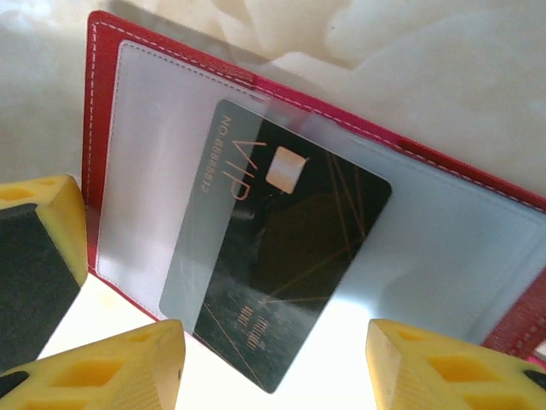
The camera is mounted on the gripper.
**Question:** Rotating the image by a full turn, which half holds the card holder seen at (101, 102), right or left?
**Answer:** left

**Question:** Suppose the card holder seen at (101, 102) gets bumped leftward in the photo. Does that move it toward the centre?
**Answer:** no

